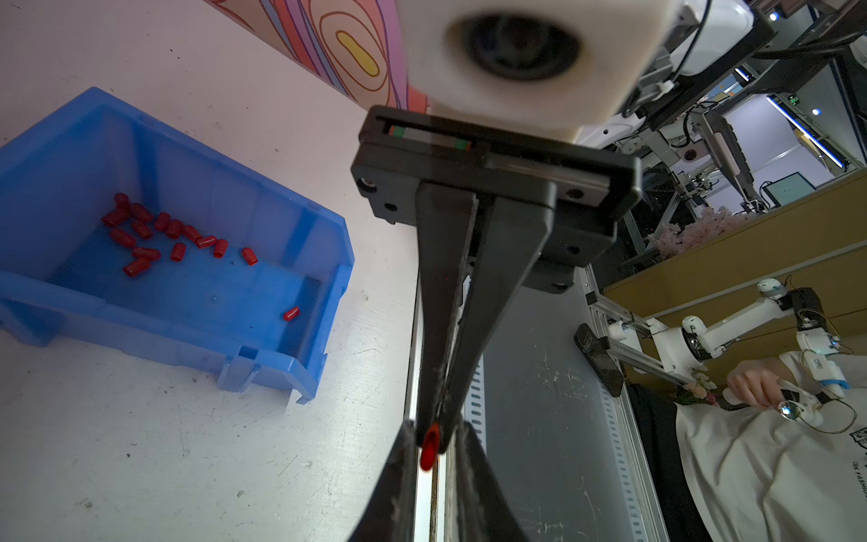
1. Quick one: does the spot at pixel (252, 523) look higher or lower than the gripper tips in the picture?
Lower.
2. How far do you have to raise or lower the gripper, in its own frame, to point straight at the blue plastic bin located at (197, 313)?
Down by 3.3 inches.
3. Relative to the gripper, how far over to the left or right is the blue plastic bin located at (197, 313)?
Left by 9.2 inches.
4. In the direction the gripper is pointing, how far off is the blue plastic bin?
7.2 inches.
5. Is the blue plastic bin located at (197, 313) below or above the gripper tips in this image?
Above.
